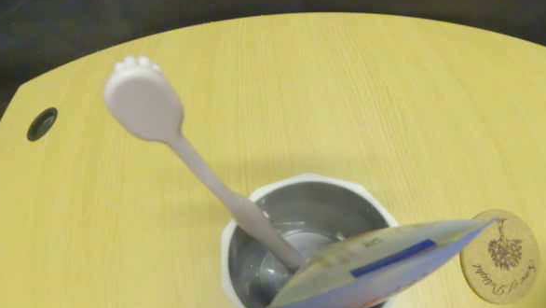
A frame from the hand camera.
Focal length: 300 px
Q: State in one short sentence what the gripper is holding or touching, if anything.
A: No gripper fingers are visible, so I can't tell whether it is holding or touching anything.
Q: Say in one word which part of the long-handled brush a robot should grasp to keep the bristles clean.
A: Handle
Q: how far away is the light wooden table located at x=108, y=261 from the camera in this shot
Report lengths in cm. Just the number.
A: 22.7
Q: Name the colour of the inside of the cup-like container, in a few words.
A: Grey
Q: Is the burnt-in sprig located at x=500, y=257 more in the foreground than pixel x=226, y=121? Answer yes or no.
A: Yes.
